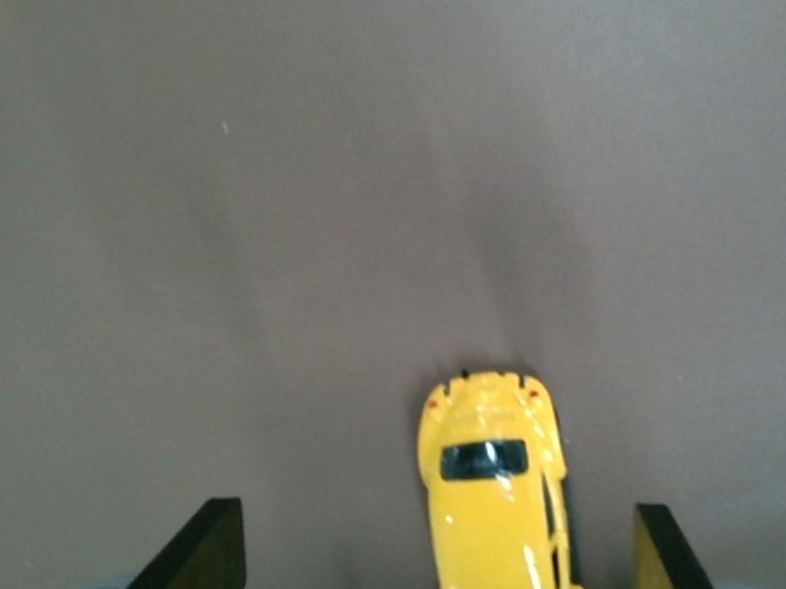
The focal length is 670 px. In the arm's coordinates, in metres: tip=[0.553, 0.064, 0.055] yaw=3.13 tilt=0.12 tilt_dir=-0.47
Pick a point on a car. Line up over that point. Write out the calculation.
Car: at (496, 546)
Going straight down, the gripper lands at: (460, 476)
Offset right in the picture: about 0.010 m
Offset up in the picture: about -0.021 m
Picture right, in the arm's axes = (cos(yaw), sin(yaw)) = (cos(3.13), sin(3.13)) = (-1.000, 0.012)
Picture up, in the arm's axes = (-sin(yaw), cos(yaw)) = (-0.012, -1.000)
Move = offset right * picture right + offset up * picture up = 0.010 * (-1.000, 0.012) + (-0.021) * (-0.012, -1.000) = (-0.010, 0.021) m
Target = tip + move = (0.553, 0.064) + (-0.010, 0.021) = (0.543, 0.085) m
Length of the move = sqrt((-0.010)^2 + 0.021^2) = 0.023 m
Lined up already (within 0.02 m)? 0.023 >= 0.02, so no
